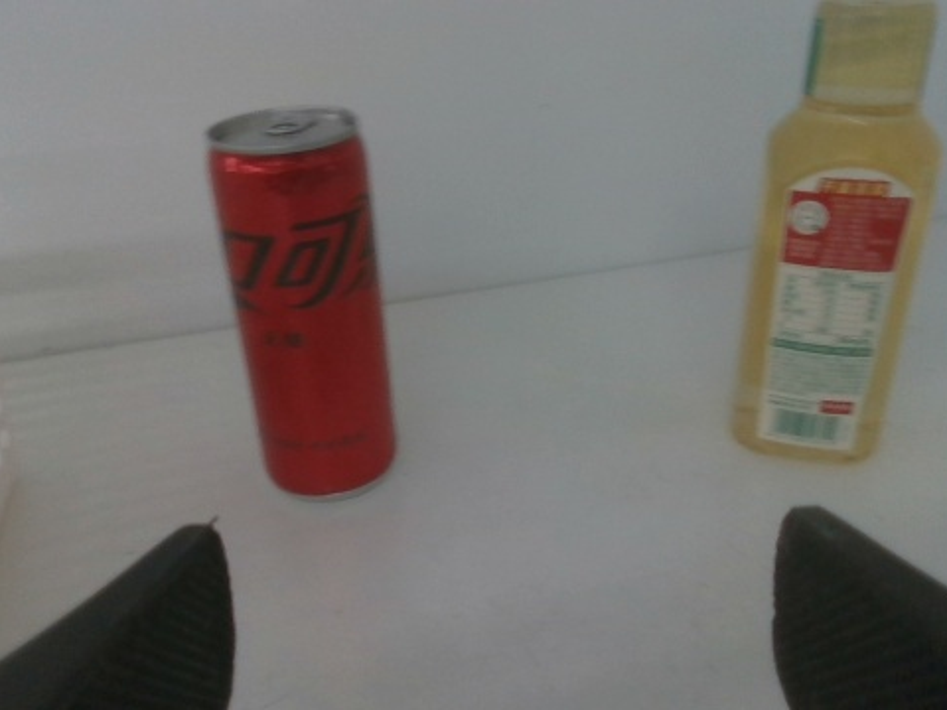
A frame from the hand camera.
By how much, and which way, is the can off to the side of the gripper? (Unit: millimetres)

64 millimetres left

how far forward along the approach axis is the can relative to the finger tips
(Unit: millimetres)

208 millimetres

